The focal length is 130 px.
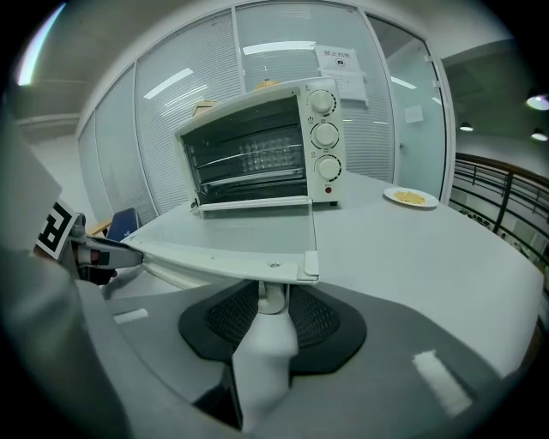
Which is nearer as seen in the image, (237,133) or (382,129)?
(237,133)

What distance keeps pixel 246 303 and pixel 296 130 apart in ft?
1.65

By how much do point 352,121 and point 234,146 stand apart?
2.642ft

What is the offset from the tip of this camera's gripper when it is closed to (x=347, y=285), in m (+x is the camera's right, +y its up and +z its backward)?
(0.079, -0.017, -0.003)

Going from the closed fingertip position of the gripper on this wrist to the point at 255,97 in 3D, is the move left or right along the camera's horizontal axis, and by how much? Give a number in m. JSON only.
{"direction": "left", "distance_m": 0.033}

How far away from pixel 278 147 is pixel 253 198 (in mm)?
250

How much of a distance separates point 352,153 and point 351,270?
0.94 metres

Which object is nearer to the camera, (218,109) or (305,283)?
(305,283)

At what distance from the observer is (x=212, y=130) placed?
30.1cm

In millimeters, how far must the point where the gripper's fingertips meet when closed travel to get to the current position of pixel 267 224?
152

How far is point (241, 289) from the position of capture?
0.260ft

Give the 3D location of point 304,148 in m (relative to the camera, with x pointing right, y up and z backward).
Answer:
(0.056, 0.129, -0.232)

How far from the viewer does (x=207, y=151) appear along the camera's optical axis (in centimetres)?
37.2

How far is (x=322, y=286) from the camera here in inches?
3.23

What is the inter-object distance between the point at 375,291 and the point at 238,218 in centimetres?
28.6

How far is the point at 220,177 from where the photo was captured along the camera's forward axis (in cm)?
43.6

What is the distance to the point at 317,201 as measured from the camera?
0.873 ft

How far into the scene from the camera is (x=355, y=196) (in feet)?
1.06

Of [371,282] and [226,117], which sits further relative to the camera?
[226,117]

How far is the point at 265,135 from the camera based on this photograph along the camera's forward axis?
1.423 ft

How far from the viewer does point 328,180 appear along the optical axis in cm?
23.8

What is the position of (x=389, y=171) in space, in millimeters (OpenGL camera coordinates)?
(913, 345, -800)

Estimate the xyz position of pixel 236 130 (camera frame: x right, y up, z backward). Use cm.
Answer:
(-12.1, 26.1, -34.9)

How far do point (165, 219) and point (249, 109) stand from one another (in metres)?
0.48

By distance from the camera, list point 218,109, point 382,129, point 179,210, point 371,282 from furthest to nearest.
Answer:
point 382,129
point 179,210
point 218,109
point 371,282

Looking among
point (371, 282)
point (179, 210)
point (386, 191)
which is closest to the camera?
point (371, 282)

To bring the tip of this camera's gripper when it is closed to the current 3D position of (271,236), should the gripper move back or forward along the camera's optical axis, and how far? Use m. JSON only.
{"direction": "forward", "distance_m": 0.087}
